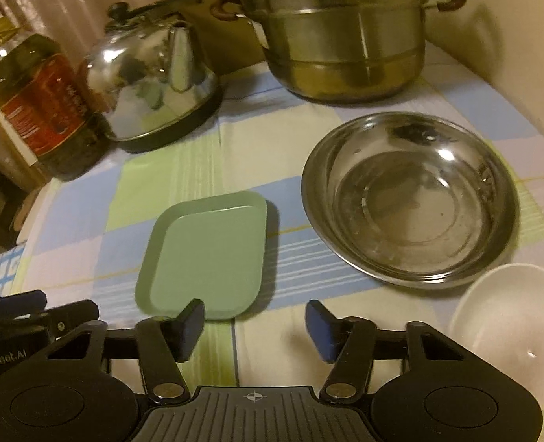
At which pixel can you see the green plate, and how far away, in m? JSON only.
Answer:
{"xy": [208, 254], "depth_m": 0.290}

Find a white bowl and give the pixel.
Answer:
(507,317)

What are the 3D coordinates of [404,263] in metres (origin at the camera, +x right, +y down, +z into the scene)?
(0.112, 0.034, 0.228)

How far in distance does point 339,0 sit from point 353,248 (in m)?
0.276

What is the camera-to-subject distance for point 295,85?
0.394 metres

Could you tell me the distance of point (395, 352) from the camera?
0.078 m

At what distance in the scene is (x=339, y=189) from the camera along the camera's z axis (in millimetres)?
279

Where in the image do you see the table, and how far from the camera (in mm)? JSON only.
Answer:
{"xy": [78, 207], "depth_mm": 409}

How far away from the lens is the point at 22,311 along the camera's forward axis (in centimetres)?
17.6

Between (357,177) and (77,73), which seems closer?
(357,177)

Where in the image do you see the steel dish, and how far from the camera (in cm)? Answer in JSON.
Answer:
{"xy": [410, 199], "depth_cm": 26.6}

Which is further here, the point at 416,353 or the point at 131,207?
the point at 131,207

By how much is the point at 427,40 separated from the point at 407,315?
58.9 centimetres

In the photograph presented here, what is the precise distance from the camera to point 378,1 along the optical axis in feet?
0.838

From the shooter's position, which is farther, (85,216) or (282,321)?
(85,216)

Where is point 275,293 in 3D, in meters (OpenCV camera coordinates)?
(0.003, 0.063, 0.250)

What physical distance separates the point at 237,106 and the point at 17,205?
2170mm

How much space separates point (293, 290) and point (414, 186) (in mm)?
160

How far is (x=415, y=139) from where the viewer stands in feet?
0.945

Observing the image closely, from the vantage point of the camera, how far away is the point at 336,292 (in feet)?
0.775

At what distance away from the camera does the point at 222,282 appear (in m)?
0.266
